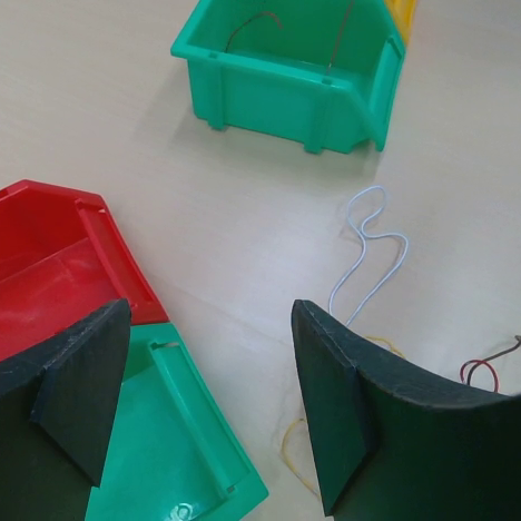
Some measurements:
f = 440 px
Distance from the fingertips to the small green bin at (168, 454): 17.5cm.
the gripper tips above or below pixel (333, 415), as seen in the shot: Above.
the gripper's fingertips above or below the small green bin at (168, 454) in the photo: Above.
